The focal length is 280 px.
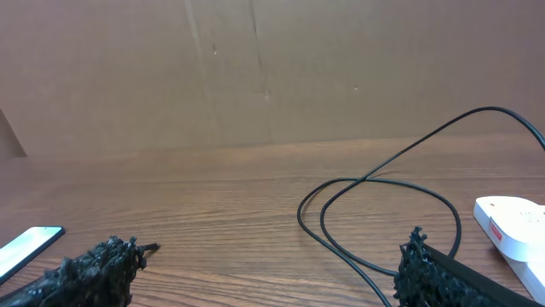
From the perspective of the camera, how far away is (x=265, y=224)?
397 millimetres

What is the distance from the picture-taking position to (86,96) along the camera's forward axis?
725mm

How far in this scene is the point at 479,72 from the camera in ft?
1.63

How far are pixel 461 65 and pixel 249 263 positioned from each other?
50.4 cm

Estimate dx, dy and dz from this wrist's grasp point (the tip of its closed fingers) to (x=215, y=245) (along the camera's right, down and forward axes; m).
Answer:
(-0.075, 0.091, 0.280)

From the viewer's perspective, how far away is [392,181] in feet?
1.43

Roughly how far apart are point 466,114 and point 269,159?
38.5 centimetres

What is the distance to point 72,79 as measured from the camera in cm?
71.2

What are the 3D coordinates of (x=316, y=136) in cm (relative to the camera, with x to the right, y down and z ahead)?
(10.4, -3.7, 62.4)

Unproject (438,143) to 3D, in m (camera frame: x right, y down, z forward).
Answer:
(0.321, -0.016, 0.524)

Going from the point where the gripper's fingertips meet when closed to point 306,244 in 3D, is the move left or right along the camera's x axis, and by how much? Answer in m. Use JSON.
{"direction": "right", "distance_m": 0.046}

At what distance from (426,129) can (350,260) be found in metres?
0.38

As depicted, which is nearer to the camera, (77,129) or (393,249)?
(393,249)

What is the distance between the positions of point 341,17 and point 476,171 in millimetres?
351

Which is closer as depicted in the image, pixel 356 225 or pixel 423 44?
pixel 356 225

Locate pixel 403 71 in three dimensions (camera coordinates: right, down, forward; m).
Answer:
(0.255, -0.155, 0.526)

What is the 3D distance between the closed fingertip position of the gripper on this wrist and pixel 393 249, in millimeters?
277

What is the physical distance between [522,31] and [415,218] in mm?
385

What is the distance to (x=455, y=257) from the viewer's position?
0.29 meters

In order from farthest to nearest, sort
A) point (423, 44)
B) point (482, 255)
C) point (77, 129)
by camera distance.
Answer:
point (77, 129), point (423, 44), point (482, 255)

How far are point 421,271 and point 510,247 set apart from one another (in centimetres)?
25.3

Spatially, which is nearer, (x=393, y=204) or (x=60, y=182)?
(x=393, y=204)

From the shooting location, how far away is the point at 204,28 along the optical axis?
1.929 ft

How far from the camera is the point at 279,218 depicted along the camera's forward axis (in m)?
0.40

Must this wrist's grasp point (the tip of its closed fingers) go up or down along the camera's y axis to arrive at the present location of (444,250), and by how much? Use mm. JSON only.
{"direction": "down", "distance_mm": 74}

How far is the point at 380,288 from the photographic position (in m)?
0.28

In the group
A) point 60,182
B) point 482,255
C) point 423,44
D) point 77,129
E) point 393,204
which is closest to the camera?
point 482,255
